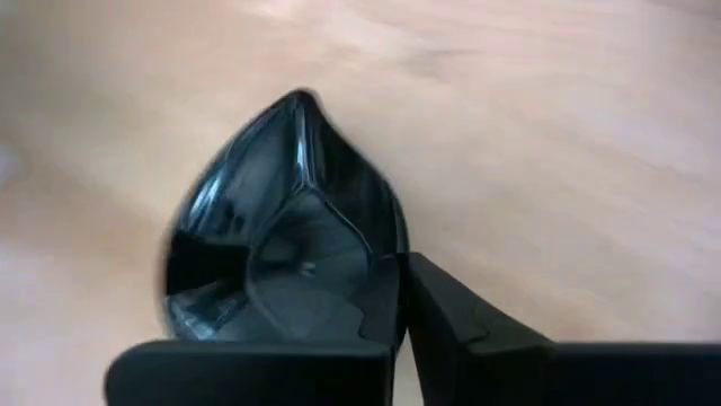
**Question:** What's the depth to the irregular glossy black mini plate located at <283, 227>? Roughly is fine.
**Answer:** ~12 cm

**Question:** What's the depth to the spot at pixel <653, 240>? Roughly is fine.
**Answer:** ~11 cm

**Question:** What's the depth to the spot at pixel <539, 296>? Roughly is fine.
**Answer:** ~11 cm

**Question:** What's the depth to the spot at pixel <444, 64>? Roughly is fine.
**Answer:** ~13 cm

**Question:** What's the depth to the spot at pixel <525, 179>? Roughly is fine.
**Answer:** ~12 cm

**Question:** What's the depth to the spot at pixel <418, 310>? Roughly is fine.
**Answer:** ~8 cm

